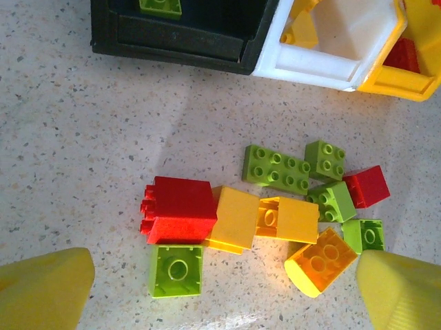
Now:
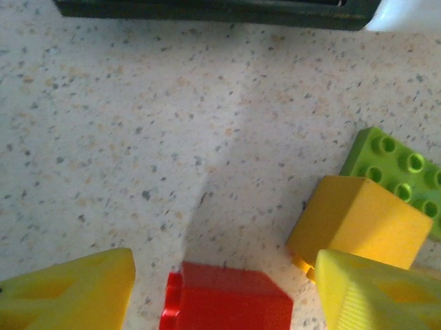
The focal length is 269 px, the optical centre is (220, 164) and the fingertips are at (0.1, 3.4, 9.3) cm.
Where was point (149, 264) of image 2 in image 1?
[133, 198]
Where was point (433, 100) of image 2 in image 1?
[292, 116]
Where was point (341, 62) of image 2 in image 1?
[242, 91]
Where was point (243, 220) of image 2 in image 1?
[188, 174]
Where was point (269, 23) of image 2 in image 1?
[203, 67]
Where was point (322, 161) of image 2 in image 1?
[233, 144]
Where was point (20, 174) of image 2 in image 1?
[51, 141]
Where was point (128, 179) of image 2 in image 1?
[120, 147]
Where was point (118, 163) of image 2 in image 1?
[114, 138]
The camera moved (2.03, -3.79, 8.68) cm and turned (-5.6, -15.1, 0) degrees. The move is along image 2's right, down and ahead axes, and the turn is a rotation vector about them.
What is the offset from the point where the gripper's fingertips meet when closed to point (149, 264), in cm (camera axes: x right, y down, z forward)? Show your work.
Same point in image 1: (133, 198)
Lens distortion: small
Corrected for the turn = (133, 198) rotated by (5.6, 15.1, 0) degrees = (207, 170)
Parallax in y = 170 - 264 = -94 px
Pixels from centre = 170 - 164 = 6 px
Depth = (focal length * move down - pixels from centre * move ahead) / parallax = (269 * (-3.79) - 6 * 8.68) / (-94) = (-1019.51 - 52.08) / (-94) = -1071.59 / (-94) = 11.4 cm
Right of the camera = (x - centre x) * depth / focal length = (149 - 220) * 11.4 / 269 = -3.0 cm
Down from the camera = (y - centre y) * depth / focal length = (264 - 164) * 11.4 / 269 = 4.2 cm
Offset = (right, down, depth) - fingertips = (-3.0, 4.2, 11.4) - (0.1, 3.4, 9.3) = (-3.1, 0.8, 2.1) cm
Between the fingers? maybe
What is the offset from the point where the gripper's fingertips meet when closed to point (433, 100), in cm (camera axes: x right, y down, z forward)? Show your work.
Same point in image 1: (292, 116)
Lens distortion: small
Corrected for the turn = (292, 116) rotated by (5.6, 15.1, 0) degrees = (379, 81)
Parallax in x = 379 - 433 = -54 px
Pixels from centre = 379 - 220 = 159 px
Depth = (focal length * move right - pixels from centre * move ahead) / parallax = (269 * 2.03 - 159 * 8.68) / (-54) = (546.07 - 1380.12) / (-54) = -834.05 / (-54) = 15.4 cm
Right of the camera ≈ 12.4 cm
Down from the camera ≈ -3.7 cm
Offset = (right, down, depth) - fingertips = (12.4, -3.7, 15.4) - (0.1, 3.4, 9.3) = (12.3, -7.1, 6.1) cm
Between the fingers? no
